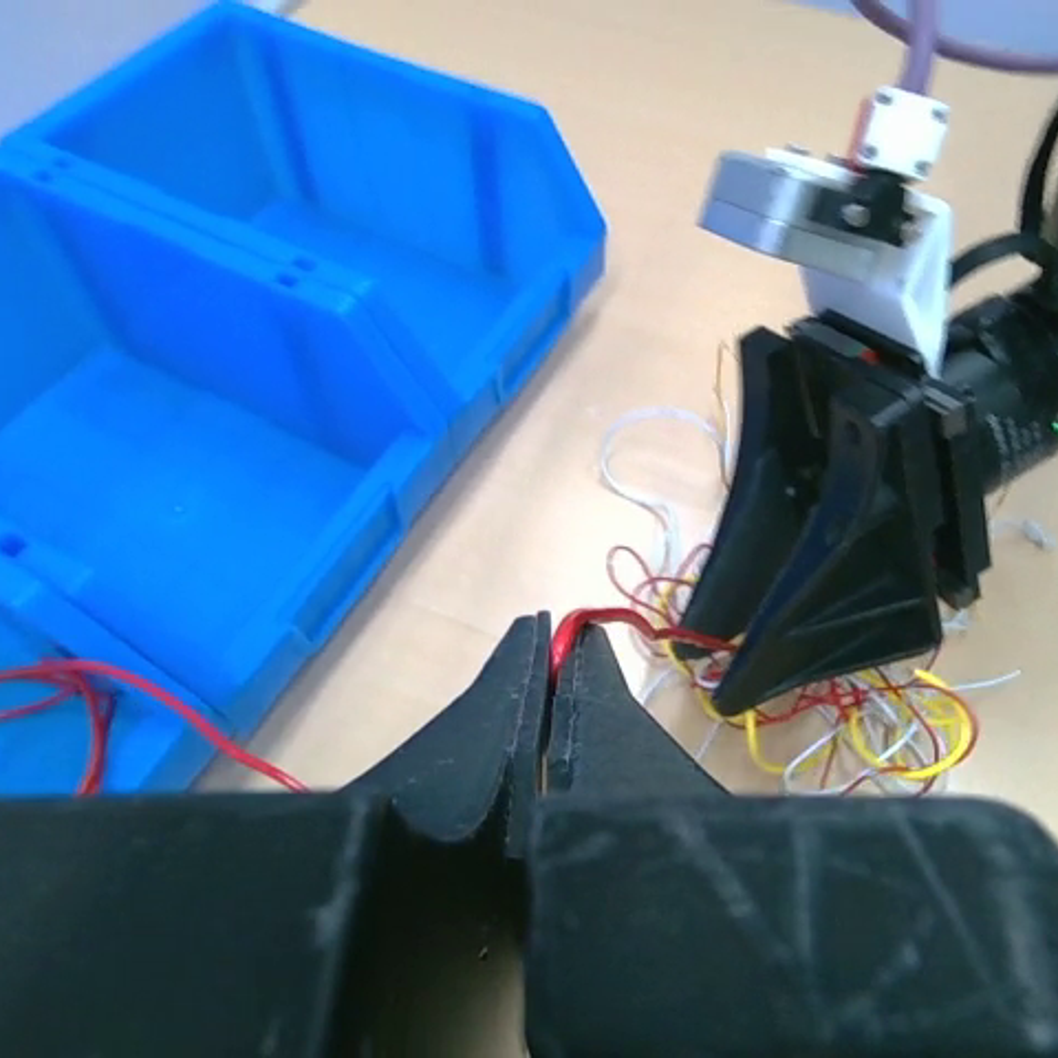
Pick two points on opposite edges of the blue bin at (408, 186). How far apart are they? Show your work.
Actual span ≈ 24.7 cm
Opposite edges: (154, 47), (567, 317)
Span in pixels = √((567 − 154)² + (317 − 47)²) = 493 px
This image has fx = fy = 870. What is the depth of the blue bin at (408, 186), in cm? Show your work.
Distance = focal length × actual span ÷ span in pixels = 870 × 24.7 ÷ 493 = 43.6 cm
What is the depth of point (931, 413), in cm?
24.1
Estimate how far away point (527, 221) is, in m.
0.460
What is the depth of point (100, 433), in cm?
43.6
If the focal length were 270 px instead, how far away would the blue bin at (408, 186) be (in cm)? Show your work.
Distance = focal length × actual span ÷ span in pixels = 270 × 24.7 ÷ 493 = 13.5 cm
